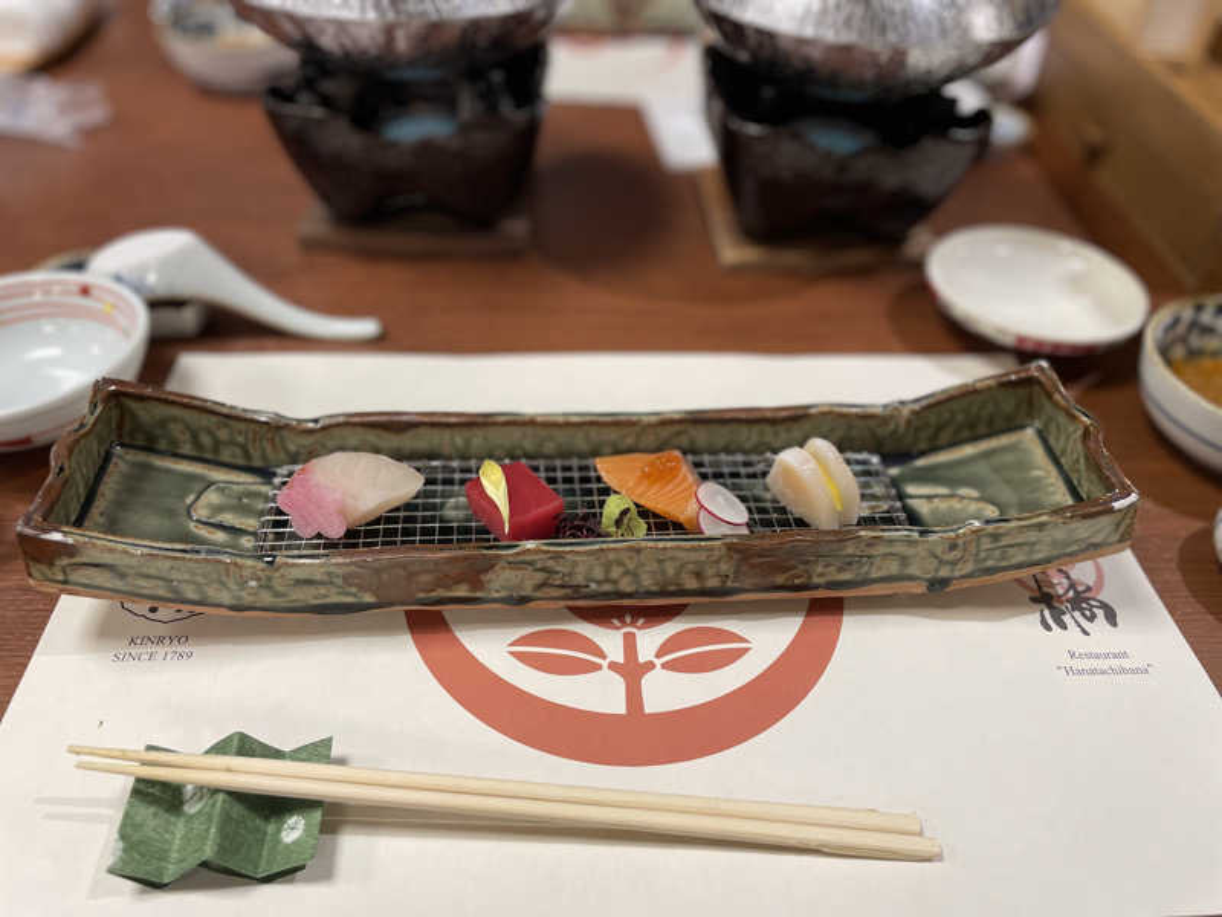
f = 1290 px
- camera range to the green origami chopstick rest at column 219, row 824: 38 centimetres
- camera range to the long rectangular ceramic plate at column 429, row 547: 43 centimetres
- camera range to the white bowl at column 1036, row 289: 61 centimetres
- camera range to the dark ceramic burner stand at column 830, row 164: 58 centimetres
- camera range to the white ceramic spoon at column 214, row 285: 56 centimetres
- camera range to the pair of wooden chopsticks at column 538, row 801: 39 centimetres
